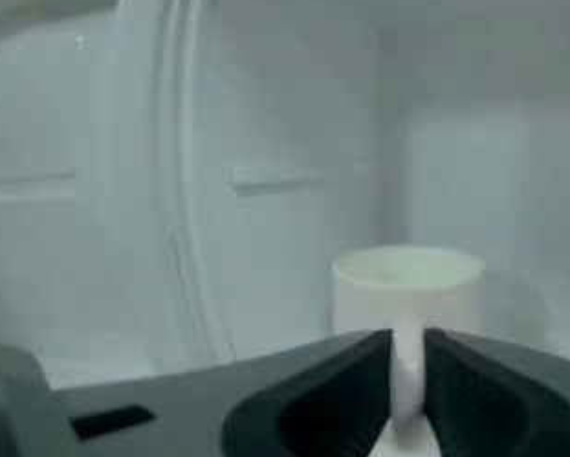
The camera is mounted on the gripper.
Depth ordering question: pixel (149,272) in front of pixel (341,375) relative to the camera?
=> no
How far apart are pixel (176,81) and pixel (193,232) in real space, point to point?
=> 9.1 centimeters or so.
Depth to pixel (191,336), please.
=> Somewhere near 21.3 centimeters.
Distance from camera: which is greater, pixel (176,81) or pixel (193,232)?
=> It would be pixel (193,232).
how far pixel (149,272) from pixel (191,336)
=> 5.4 centimeters
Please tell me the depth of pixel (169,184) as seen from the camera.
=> Somewhere near 18.2 centimeters.
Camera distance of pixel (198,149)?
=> It's 18.3 centimeters away.
